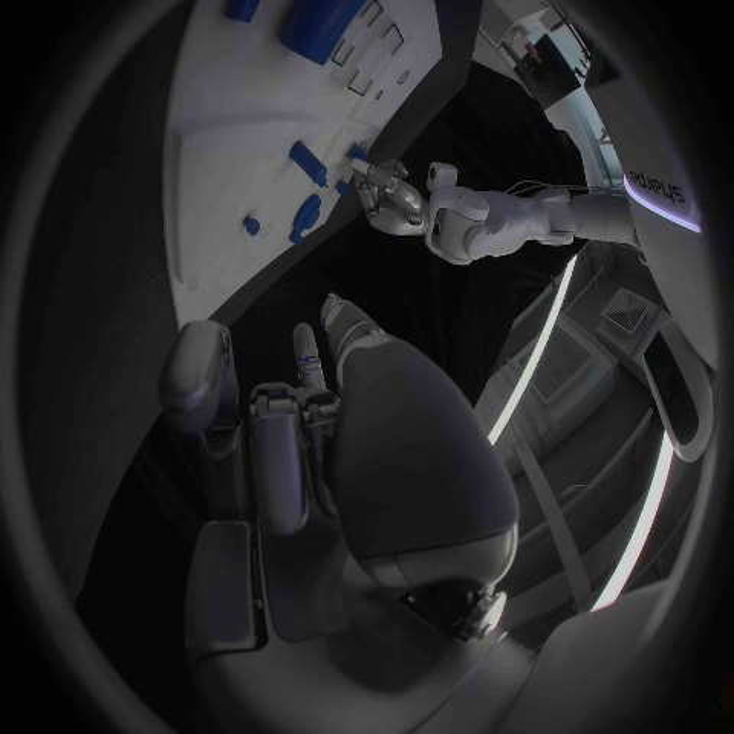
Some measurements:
> What's the camera depth reading for point x=335, y=168? Tell me briefly.
Depth: 267 mm.
> What's the camera depth reading for point x=543, y=303? Tell me briefly.
Depth: 1942 mm.
> What's the camera depth reading for point x=196, y=254? Tell me briefly.
Depth: 127 mm.
